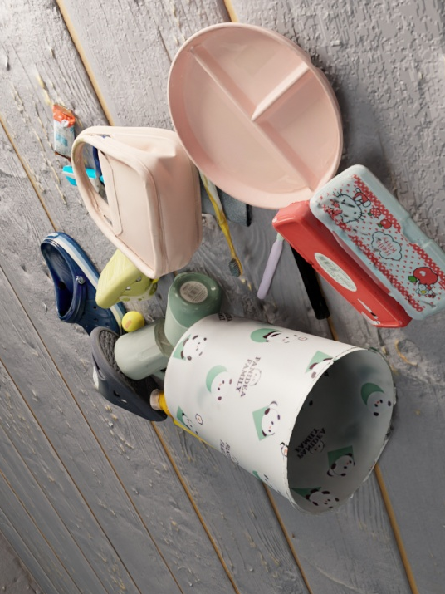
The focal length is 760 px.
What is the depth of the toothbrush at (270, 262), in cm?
101.9
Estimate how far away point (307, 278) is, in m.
0.99
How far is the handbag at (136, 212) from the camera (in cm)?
106.4
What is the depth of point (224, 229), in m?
1.00
